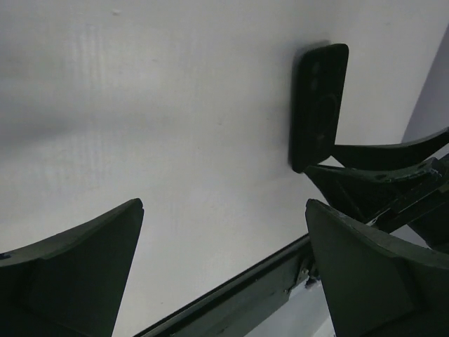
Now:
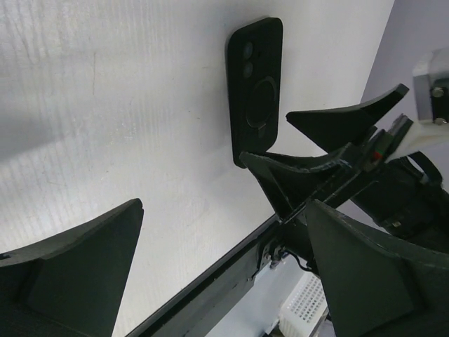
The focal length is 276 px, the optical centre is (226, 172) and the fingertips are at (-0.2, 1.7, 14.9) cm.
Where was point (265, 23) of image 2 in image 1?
[334, 47]
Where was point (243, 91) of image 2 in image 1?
[308, 102]
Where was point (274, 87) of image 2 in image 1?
[336, 103]
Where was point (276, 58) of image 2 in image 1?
[340, 78]
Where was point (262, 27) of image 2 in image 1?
[331, 50]
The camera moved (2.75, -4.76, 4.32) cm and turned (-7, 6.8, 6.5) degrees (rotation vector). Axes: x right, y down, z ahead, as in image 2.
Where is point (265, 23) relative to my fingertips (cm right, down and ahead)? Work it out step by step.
Same point in image 1: (334, 47)
Lens distortion: small
Corrected for the turn = (334, 47) rotated by (7, -6.8, -6.5) degrees = (287, -1)
Parallax in y = -1 - 23 = -24 px
Pixels from centre = -1 - 172 = -173 px
Depth = (focal length * move down - pixels from centre * move ahead) / parallax = (276 * (-4.76) - (-173) * 4.32) / (-24) = (-1313.76 - (-747.36)) / (-24) = -566.4 / (-24) = 23.6 cm
Right of the camera = (x - centre x) * depth / focal length = (265 - 226) * 23.6 / 276 = 3.3 cm
Down from the camera = (y - centre y) * depth / focal length = (23 - 172) * 23.6 / 276 = -12.7 cm
From the fingertips = (right, down, depth) - fingertips = (3.3, -12.7, 23.6) - (-0.2, 1.7, 14.9) = (3.5, -14.4, 8.7) cm
If I closed now, would that point be between the fingertips? no
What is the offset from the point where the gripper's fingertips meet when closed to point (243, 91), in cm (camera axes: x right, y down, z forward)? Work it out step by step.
Same point in image 1: (308, 102)
Lens distortion: small
Corrected for the turn = (308, 102) rotated by (7, -6.8, -6.5) degrees = (266, 60)
Parallax in y = 60 - 91 = -31 px
Pixels from centre = 60 - 172 = -112 px
Depth = (focal length * move down - pixels from centre * move ahead) / parallax = (276 * (-4.76) - (-112) * 4.32) / (-31) = (-1313.76 - (-483.84)) / (-31) = -829.92 / (-31) = 26.8 cm
Right of the camera = (x - centre x) * depth / focal length = (243 - 226) * 26.8 / 276 = 1.7 cm
Down from the camera = (y - centre y) * depth / focal length = (91 - 172) * 26.8 / 276 = -7.9 cm
From the fingertips = (right, down, depth) - fingertips = (1.7, -7.9, 26.8) - (-0.2, 1.7, 14.9) = (1.9, -9.6, 11.9) cm
If I closed now, would that point be between the fingertips? no
